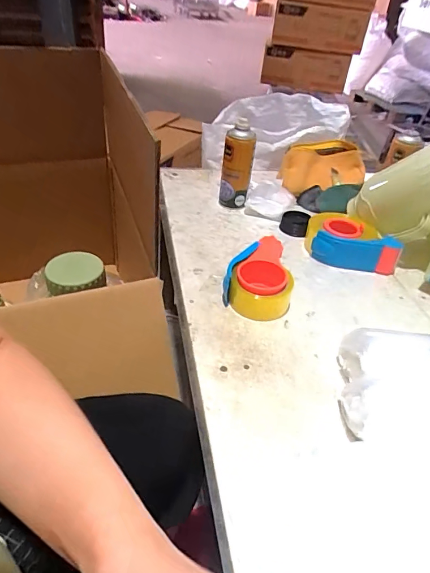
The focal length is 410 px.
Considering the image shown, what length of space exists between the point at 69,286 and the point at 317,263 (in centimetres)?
45.0

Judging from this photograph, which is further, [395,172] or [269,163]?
[269,163]

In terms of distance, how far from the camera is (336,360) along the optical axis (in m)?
0.578

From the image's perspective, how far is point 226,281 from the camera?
0.646 meters

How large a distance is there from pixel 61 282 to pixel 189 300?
0.202 meters

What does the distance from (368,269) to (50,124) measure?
85.9 cm

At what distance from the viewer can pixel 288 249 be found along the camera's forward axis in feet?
2.536

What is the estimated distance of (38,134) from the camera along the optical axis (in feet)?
3.534

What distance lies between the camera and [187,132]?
2.237m

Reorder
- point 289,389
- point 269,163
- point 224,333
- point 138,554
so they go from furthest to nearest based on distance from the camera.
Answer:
1. point 269,163
2. point 224,333
3. point 289,389
4. point 138,554

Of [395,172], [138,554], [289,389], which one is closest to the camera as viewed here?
[138,554]

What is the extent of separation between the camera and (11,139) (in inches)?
43.37

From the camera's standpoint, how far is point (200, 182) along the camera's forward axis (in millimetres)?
1001

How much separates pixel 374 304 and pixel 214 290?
0.888ft

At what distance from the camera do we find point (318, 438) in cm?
46.6

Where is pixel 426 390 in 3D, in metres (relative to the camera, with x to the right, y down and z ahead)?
(0.256, 0.126, 0.493)

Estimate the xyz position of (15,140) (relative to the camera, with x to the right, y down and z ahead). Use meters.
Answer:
(-0.540, -0.394, 1.102)

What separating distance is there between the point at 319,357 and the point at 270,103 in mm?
890

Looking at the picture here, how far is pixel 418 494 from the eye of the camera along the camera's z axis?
1.398 feet

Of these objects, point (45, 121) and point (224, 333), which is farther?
point (45, 121)

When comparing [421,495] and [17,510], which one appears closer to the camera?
[17,510]

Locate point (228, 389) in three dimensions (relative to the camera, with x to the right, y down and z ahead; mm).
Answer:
(17, 133, 527)

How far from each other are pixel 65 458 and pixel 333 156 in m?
0.937
